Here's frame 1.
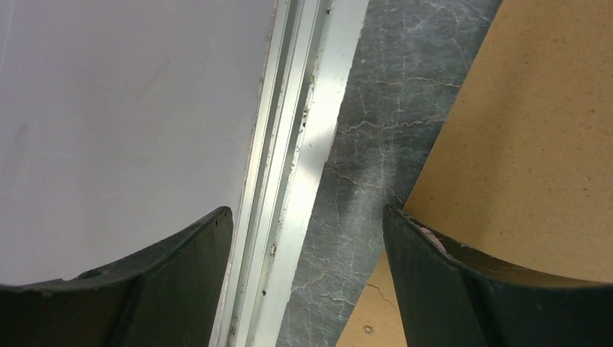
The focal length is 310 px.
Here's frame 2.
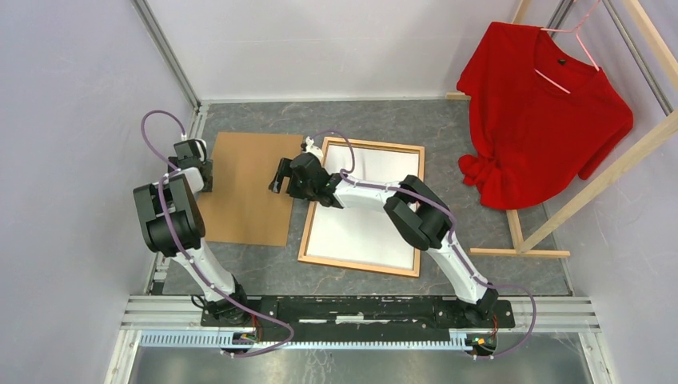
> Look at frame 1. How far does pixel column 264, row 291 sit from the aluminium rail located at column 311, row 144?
12.2 centimetres.
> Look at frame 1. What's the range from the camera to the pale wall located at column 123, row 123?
15.2 centimetres.
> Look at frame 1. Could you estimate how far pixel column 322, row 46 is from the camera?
16.8 centimetres.
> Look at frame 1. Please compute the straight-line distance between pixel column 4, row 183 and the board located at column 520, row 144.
19.8 centimetres.
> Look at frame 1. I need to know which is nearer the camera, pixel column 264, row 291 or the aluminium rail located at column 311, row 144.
The aluminium rail located at column 311, row 144.
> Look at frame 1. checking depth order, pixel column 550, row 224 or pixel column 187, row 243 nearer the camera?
Pixel column 187, row 243.
